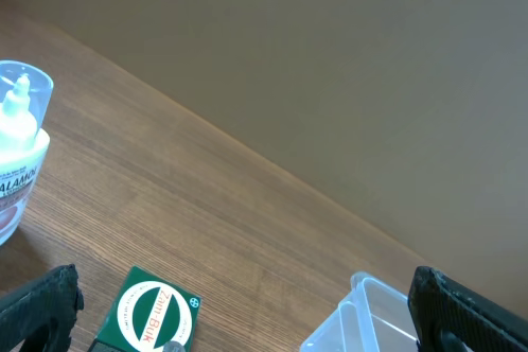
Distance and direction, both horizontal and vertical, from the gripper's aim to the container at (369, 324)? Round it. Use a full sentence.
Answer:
Lining up the fingers on the container at (369, 324) means moving them 9 cm to the right and 14 cm down.
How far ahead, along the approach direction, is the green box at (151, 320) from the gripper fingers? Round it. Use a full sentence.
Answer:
The remaining forward travel before the fingers are even with the green box at (151, 320) is 9 cm.
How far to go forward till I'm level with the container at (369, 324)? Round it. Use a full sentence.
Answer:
Only counting the approach direction, the container at (369, 324) is forward of the fingertip plane by 10 cm.
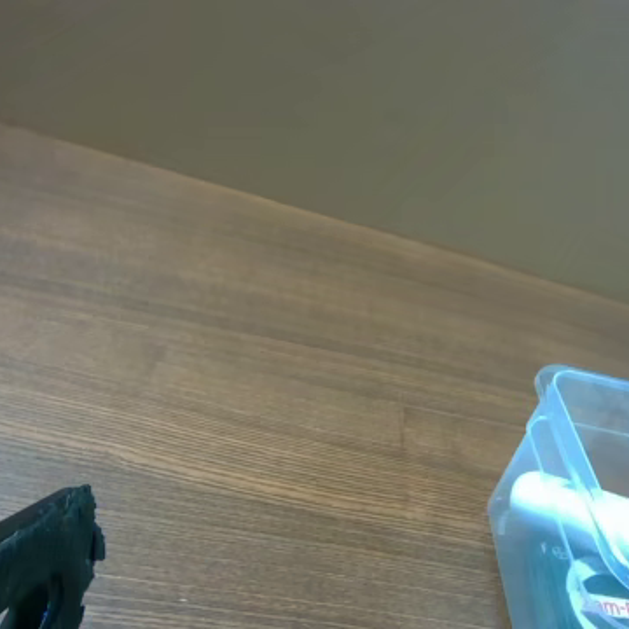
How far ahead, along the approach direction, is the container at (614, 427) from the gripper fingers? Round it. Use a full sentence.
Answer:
The remaining forward travel before the fingers are even with the container at (614, 427) is 18 cm.
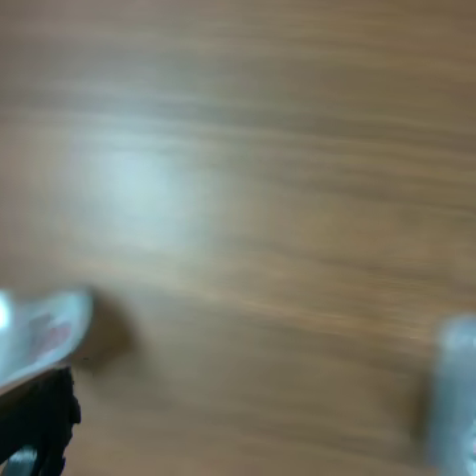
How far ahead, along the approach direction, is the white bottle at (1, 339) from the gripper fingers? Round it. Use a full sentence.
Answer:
The remaining forward travel before the fingers are even with the white bottle at (1, 339) is 12 cm.
